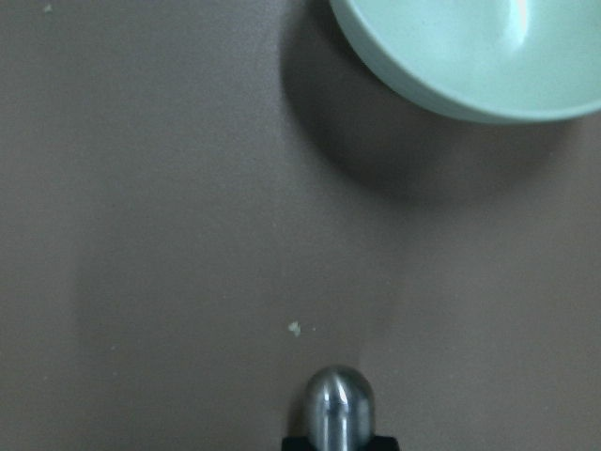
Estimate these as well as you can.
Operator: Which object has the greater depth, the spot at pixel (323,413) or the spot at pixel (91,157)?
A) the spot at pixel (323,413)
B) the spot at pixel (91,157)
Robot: B)
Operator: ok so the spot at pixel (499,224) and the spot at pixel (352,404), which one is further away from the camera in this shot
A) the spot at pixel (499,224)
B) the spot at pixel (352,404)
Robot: A)
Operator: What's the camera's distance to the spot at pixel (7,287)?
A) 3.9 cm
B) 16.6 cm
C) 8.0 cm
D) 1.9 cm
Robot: B)
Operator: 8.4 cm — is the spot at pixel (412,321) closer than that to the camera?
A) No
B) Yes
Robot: A)
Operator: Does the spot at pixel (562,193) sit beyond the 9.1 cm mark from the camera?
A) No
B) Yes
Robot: B)
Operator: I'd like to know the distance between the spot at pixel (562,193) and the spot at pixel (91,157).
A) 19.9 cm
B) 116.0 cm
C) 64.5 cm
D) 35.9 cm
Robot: A)
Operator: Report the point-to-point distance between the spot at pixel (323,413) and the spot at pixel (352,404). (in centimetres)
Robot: 1.0 cm.
